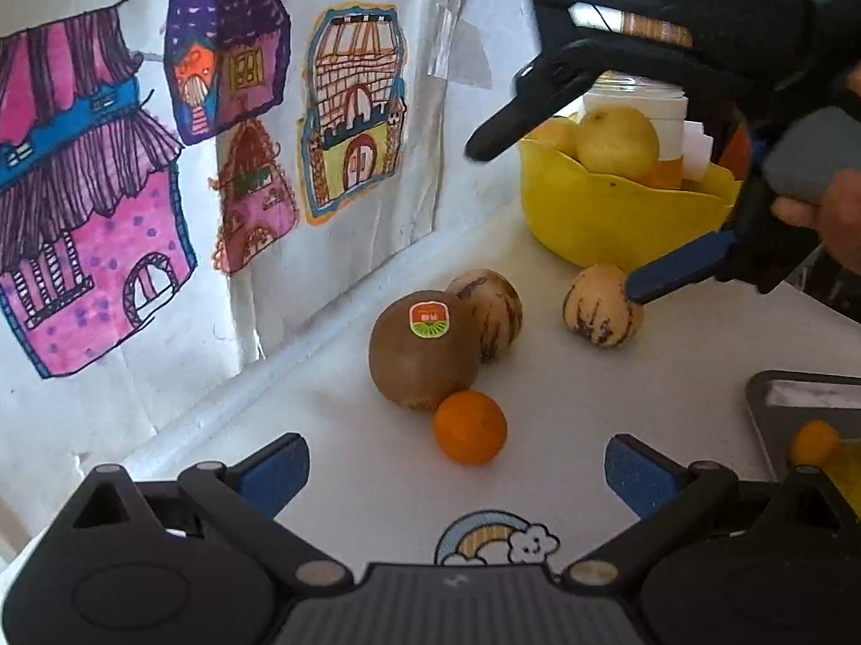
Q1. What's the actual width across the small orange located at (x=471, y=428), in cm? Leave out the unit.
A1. 3.4

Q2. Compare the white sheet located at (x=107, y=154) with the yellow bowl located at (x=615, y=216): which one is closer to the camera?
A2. white sheet

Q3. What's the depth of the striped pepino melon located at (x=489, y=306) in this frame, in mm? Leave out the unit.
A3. 252

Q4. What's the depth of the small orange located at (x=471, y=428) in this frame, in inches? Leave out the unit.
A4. 7.7

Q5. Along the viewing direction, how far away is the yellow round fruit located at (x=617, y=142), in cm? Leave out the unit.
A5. 26.0

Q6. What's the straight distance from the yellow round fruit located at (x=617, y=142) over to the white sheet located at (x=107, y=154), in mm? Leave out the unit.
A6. 264

